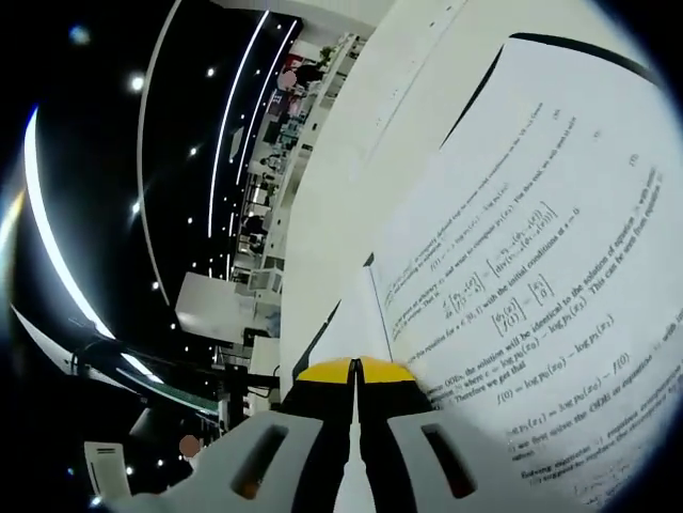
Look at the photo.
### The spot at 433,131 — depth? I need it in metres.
Roughly 0.130 metres

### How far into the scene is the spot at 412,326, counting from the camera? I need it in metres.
Roughly 0.104 metres

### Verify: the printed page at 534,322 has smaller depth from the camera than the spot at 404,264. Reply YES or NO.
YES

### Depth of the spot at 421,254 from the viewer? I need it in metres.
Roughly 0.110 metres

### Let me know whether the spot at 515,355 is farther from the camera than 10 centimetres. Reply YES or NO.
NO

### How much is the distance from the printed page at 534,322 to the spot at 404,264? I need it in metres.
Roughly 0.077 metres

